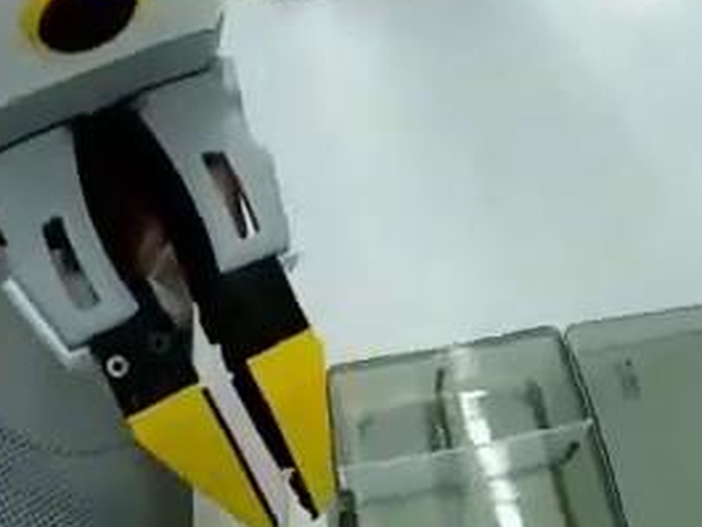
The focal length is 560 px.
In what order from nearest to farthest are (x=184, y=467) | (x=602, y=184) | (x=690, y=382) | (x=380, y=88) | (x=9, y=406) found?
1. (x=184, y=467)
2. (x=9, y=406)
3. (x=690, y=382)
4. (x=602, y=184)
5. (x=380, y=88)

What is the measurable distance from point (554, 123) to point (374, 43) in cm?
20.8

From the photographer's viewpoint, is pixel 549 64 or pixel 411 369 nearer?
pixel 411 369

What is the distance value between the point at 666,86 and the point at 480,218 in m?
0.279

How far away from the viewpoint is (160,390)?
0.128 meters

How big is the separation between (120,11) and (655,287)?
334 mm

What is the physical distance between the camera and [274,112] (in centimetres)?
47.9

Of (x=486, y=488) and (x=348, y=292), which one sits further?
(x=348, y=292)

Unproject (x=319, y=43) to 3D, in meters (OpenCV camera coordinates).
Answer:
(-0.027, -0.232, 0.556)

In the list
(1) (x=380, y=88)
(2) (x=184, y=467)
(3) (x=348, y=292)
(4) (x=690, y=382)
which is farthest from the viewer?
(1) (x=380, y=88)

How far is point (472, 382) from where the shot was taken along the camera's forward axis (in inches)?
11.17

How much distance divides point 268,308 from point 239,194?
33mm

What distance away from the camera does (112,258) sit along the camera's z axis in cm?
13.5

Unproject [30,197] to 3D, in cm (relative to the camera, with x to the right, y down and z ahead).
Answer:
(-8.2, -1.9, 12.8)

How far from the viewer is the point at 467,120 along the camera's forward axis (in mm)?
443

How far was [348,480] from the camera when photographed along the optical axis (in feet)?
0.731

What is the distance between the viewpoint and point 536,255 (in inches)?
13.69

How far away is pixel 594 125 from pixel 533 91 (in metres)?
0.065

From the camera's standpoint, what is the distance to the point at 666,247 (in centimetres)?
34.1

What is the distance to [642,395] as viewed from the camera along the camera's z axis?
0.841 feet

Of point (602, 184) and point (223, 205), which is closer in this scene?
point (223, 205)

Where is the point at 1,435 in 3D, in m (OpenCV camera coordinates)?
(-0.170, 0.084, 0.226)

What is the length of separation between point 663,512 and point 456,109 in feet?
1.124
